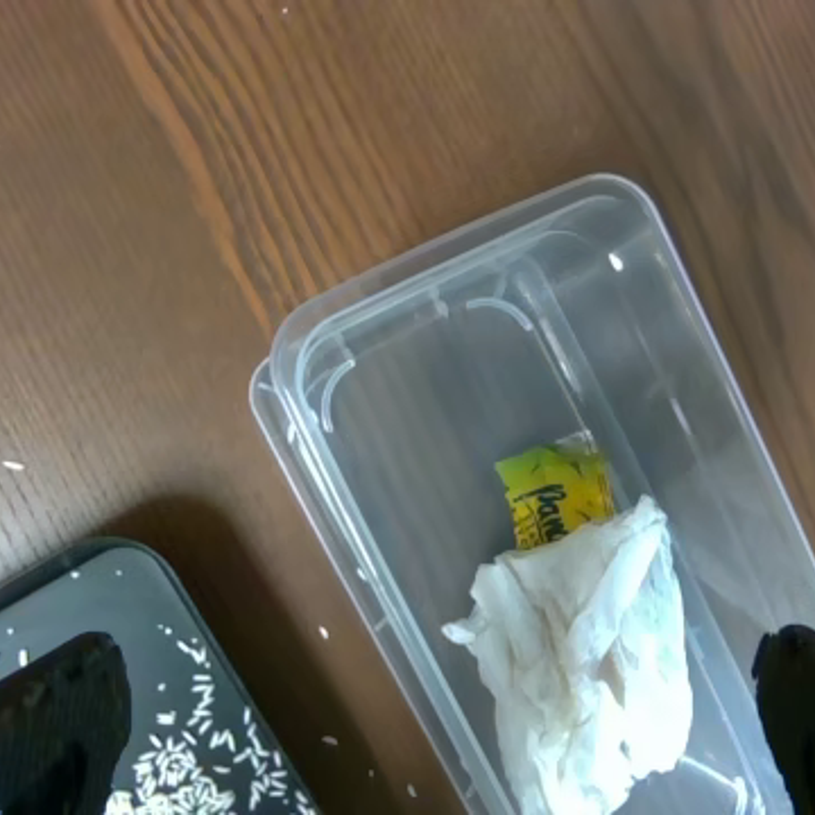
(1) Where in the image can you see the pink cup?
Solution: not in view
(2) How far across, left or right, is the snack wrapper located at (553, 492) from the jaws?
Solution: right by 50 millimetres
